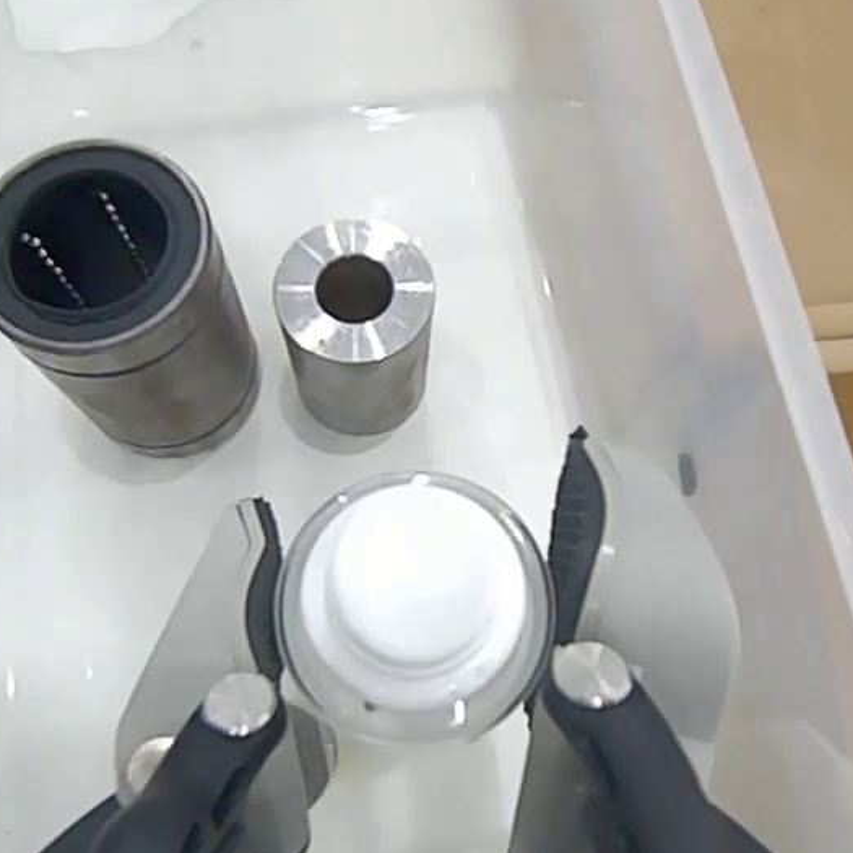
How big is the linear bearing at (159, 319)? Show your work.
Real size ≈ 7.8 cm
Opposite edges: (10, 173), (249, 407)
Size in the image = √((249 − 10)² + (407 − 173)²) = 334 px
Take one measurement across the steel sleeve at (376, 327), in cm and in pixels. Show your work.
Real size ≈ 3.6 cm
Opposite edges: (280, 327), (432, 327)
Size in the image = 432 − 280 = 152 px
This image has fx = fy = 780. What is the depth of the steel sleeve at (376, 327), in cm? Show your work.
Depth = focal length × real size / size in the image = 780 × 3.6 / 152 = 18.5 cm
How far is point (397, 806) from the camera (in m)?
0.206
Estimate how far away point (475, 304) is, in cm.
24.3
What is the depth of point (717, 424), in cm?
15.9
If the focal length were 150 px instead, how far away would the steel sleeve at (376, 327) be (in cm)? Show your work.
Depth = focal length × real size / size in the image = 150 × 3.6 / 152 = 3.6 cm
